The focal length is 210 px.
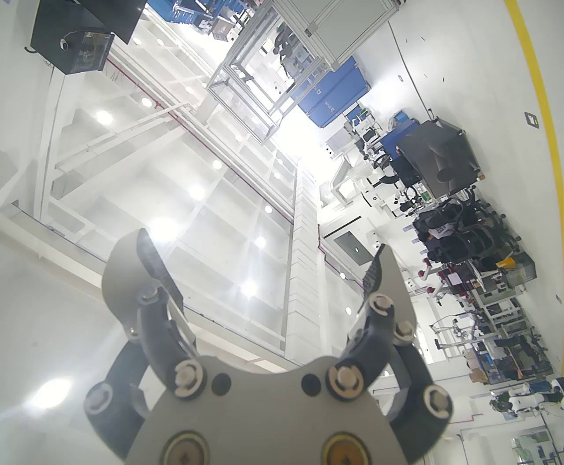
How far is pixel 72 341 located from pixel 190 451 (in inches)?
116.91

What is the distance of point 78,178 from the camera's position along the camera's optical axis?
105.78 inches

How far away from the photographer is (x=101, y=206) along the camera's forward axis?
2.868 m

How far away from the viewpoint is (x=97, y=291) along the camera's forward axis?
2.245m

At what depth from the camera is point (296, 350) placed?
3.570 metres

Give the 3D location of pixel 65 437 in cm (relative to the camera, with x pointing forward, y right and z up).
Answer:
(158.9, -184.9, -181.0)

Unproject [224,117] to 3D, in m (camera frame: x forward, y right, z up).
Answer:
(6.373, -1.493, 3.592)

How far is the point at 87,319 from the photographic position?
2.215m

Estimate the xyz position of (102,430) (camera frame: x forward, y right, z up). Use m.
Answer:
(0.059, -0.054, -0.062)

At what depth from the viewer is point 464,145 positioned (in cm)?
188.2

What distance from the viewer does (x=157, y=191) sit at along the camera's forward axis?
3.660m

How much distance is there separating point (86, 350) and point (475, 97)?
4.216m

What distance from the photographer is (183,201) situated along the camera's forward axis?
3922mm

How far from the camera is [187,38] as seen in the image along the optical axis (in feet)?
20.462
